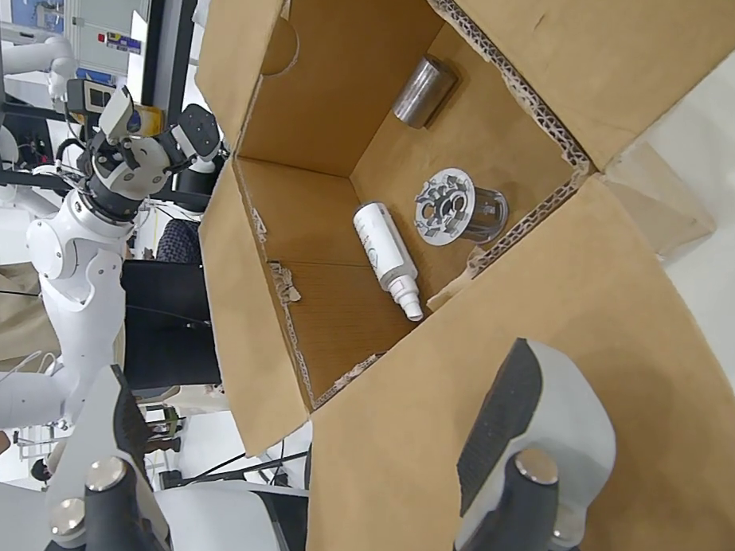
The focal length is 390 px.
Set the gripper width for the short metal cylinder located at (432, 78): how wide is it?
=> To fit around the short metal cylinder located at (432, 78), the fingers should spread 3.6 cm.
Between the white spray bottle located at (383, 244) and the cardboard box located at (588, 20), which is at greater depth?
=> Between the white spray bottle located at (383, 244) and the cardboard box located at (588, 20), the greater distance from the camera belongs to the white spray bottle.
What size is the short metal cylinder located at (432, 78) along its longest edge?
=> The actual length of the short metal cylinder located at (432, 78) is close to 5.5 cm.
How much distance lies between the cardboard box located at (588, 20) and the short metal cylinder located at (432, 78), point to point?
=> A string stretched from the cardboard box located at (588, 20) to the short metal cylinder located at (432, 78) would measure 21.8 cm.
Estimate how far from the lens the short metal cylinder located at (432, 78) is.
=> Looking through the camera, the short metal cylinder located at (432, 78) is about 31.1 cm away.
